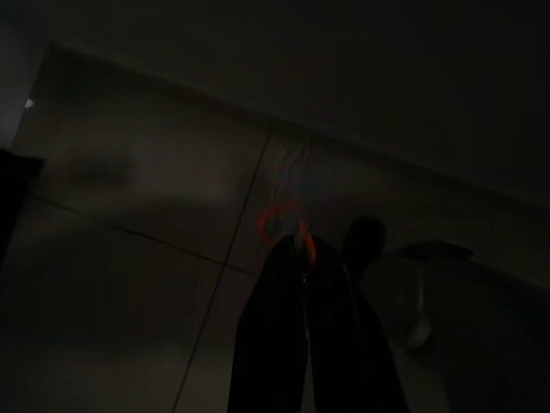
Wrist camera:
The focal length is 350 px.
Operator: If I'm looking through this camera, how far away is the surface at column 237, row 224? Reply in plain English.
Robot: Along the camera's viewing axis, the surface at column 237, row 224 is 629 mm out.
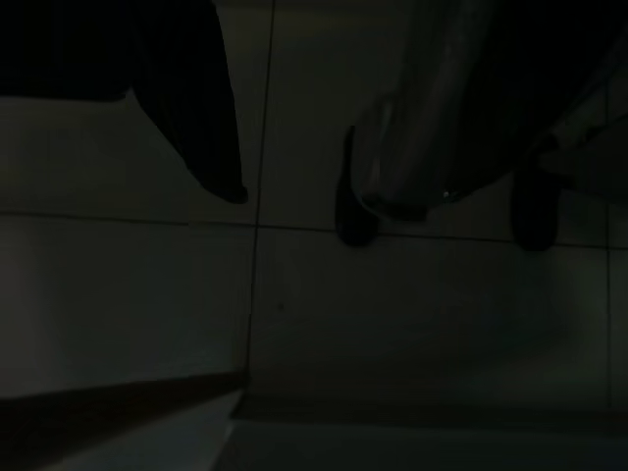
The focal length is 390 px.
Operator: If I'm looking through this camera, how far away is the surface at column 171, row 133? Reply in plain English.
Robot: Along the camera's viewing axis, the surface at column 171, row 133 is 78 mm out.
